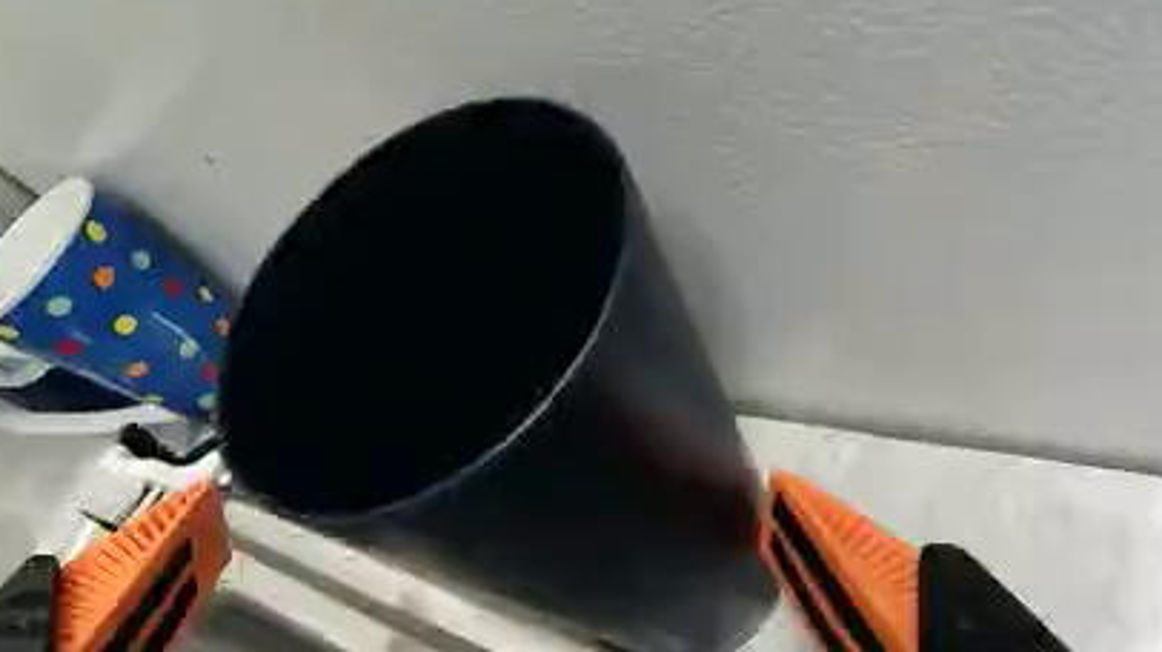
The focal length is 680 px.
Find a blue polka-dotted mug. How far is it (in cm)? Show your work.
Pixel: (90, 293)
Endpoints: (82, 372), (128, 207)
Size in the image = √((128 - 82)² + (372 - 207)²) = 171 px
Actual size ≈ 8.5 cm
Distance = focal length · actual size / size in the image = 680 · 8.5 / 171 = 33.8 cm
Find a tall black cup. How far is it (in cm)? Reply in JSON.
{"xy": [470, 387], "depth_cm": 18.6}
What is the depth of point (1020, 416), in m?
0.192
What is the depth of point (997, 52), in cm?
10.9
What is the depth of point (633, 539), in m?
0.130
